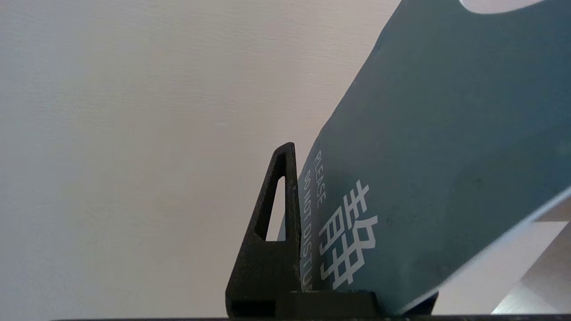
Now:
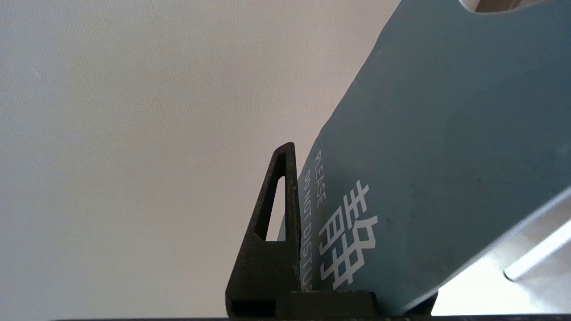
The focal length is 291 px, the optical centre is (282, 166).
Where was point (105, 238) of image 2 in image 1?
[204, 278]
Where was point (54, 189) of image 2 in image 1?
[181, 224]
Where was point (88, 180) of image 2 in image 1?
[212, 218]
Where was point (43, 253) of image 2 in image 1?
[145, 288]
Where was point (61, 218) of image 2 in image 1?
[175, 254]
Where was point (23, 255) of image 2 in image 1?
[127, 288]
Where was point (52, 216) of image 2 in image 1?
[169, 251]
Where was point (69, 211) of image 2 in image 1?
[185, 247]
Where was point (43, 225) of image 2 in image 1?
[157, 259]
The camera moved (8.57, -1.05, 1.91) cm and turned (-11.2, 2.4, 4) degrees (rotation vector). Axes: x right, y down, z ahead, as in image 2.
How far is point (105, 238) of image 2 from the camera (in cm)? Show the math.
Match in image 1: (204, 278)
Lens distortion: small
Corrected for the turn = (204, 278) rotated by (11.2, -2.4, -4) degrees = (201, 223)
Disparity in x = 201 − 105 = 96 px
Pixels from centre = 201 − 282 = -81 px
Depth = (focal length × move right − pixels from centre × move ahead) / disparity = (291 × 8.57 − (-81) × 1.91) / 96 = (2493.87 − (-154.71)) / 96 = 2648.58 / 96 = 27.6 cm
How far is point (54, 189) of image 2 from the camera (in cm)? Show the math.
Match in image 1: (181, 224)
Lens distortion: small
Corrected for the turn = (181, 224) rotated by (11.2, -2.4, -4) degrees = (172, 174)
Disparity in x = 172 − 54 = 118 px
Pixels from centre = 172 − 282 = -110 px
Depth = (focal length × move right − pixels from centre × move ahead) / disparity = (291 × 8.57 − (-110) × 1.91) / 118 = (2493.87 − (-210.1)) / 118 = 2703.97 / 118 = 22.9 cm
